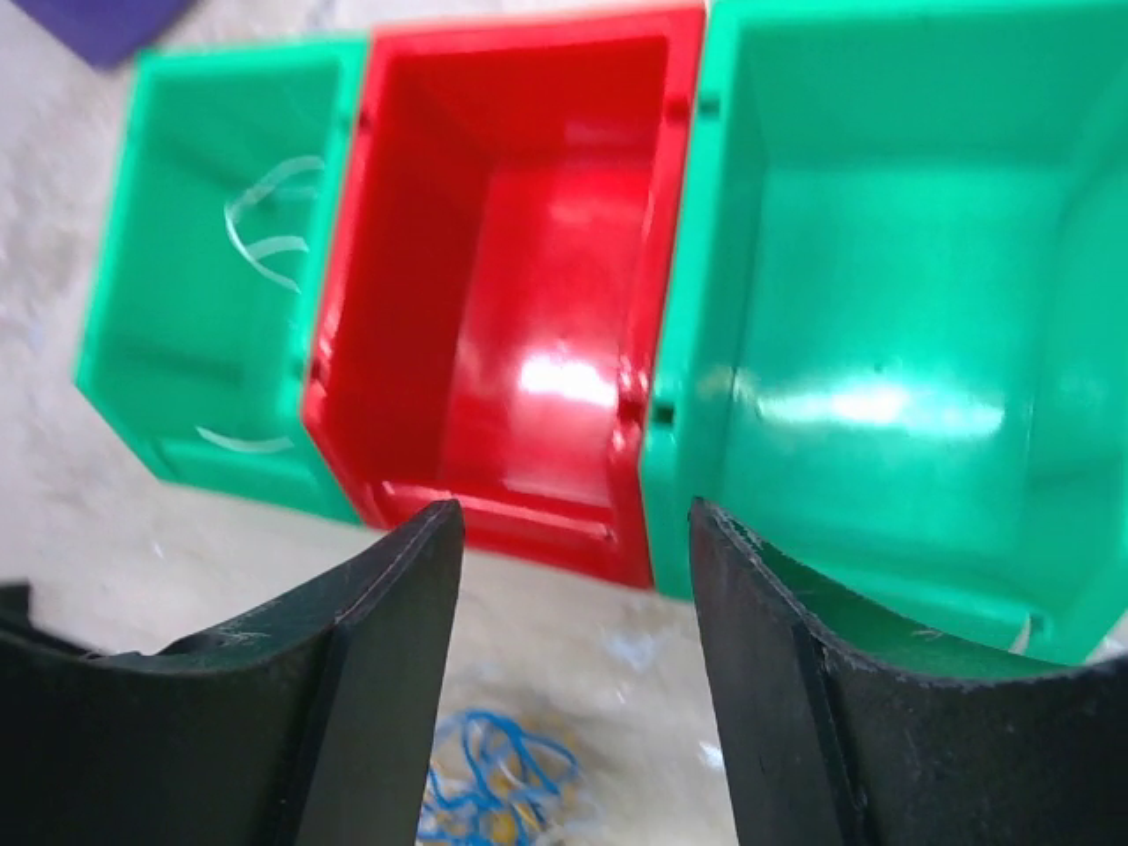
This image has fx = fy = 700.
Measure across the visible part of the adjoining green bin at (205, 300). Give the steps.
Real size ≈ 17.7 cm
Opposite edges: (214, 489), (226, 52)
Size in the image = sqrt((226 - 214)^2 + (489 - 52)^2) = 437 px
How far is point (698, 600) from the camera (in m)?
0.14
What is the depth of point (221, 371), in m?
0.33
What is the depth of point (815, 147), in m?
0.24
